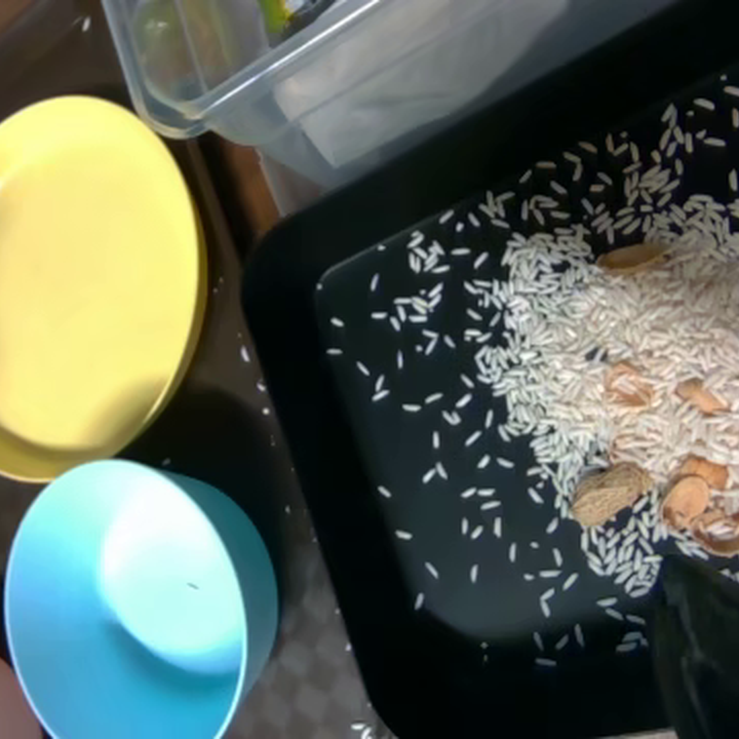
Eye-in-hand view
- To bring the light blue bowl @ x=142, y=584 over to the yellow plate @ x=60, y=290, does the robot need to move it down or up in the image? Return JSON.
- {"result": "up"}
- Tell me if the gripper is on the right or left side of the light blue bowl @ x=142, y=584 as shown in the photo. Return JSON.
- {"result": "right"}
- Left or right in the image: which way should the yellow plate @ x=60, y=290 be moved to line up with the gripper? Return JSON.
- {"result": "right"}
